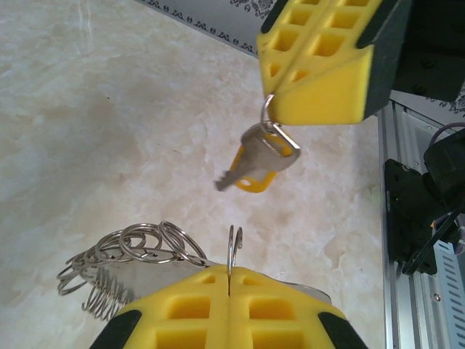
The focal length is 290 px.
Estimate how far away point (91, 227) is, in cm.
30.2
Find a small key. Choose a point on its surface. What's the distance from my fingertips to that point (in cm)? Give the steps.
Where the fingertips would meet: at (230, 281), depth ~ 9.4 cm
Small key: at (267, 152), depth ~ 12.7 cm
Ahead = object depth - fingertip depth = 12.7 - 9.4 = 3.3 cm
Right of the fingertips ~ 1.7 cm
Down from the fingertips ~ -4.5 cm
Straight-line distance = sqrt(ahead**2 + right**2 + down**2) = sqrt(3.3**2 + 1.7**2 + (-4.5)**2) = 5.8 cm
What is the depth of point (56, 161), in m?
0.332
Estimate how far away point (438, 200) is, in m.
0.387
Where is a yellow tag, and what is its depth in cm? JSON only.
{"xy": [249, 185], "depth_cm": 15.1}
